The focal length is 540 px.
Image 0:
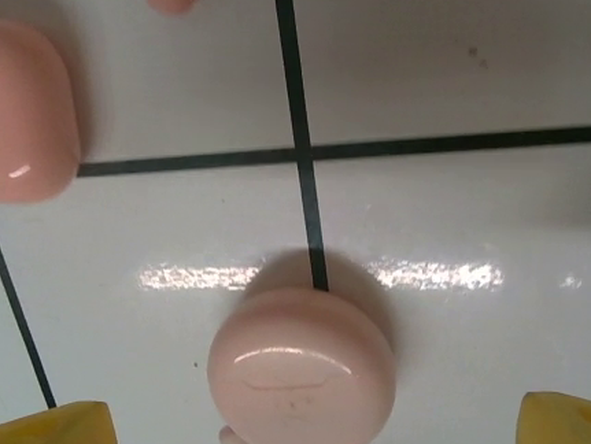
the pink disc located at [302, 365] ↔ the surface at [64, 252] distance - 3.1 inches.
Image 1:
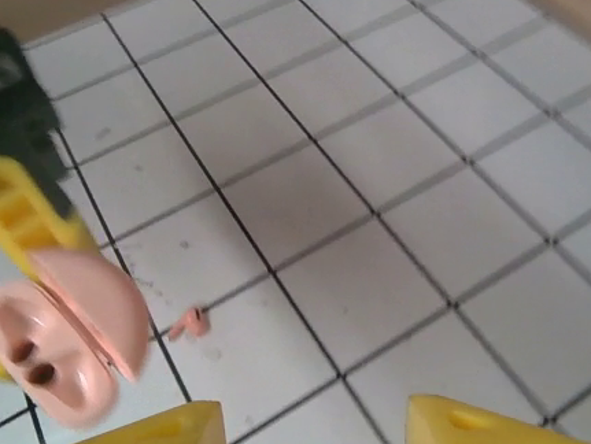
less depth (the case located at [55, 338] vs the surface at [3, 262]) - The case located at [55, 338].
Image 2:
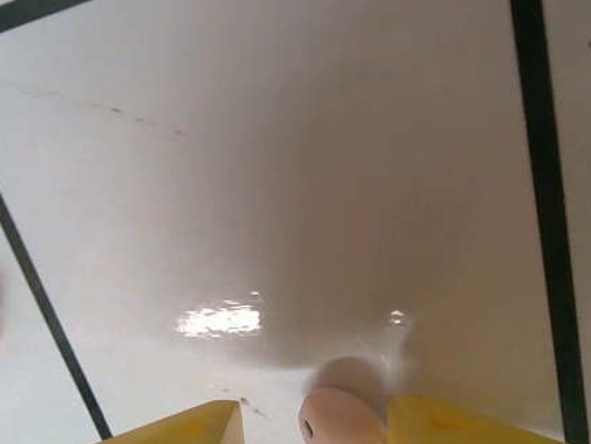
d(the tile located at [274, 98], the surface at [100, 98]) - 1.2 inches.
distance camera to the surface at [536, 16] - 2.7 inches.
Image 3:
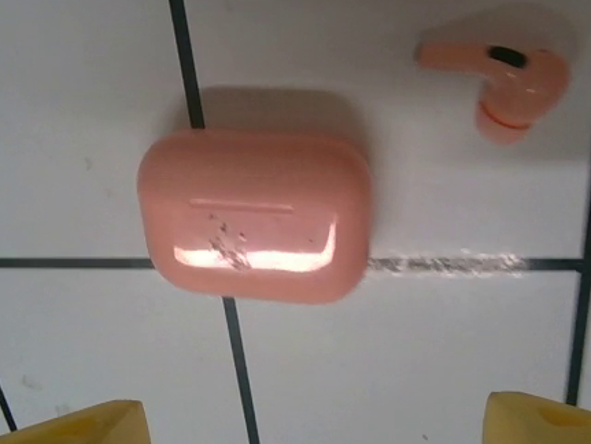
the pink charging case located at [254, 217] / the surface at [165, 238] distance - 1.0 inches.
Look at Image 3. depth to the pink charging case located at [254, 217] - 5.0 inches.
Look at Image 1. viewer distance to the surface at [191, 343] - 15.9 inches.
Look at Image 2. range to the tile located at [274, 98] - 3.3 inches.
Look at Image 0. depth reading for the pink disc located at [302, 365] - 5.1 inches.
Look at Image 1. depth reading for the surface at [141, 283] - 17.1 inches.
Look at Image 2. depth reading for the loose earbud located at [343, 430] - 3.8 inches.
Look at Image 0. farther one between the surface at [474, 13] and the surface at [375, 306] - The surface at [375, 306].
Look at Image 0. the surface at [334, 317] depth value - 5.2 inches.
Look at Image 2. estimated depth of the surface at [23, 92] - 3.8 inches.
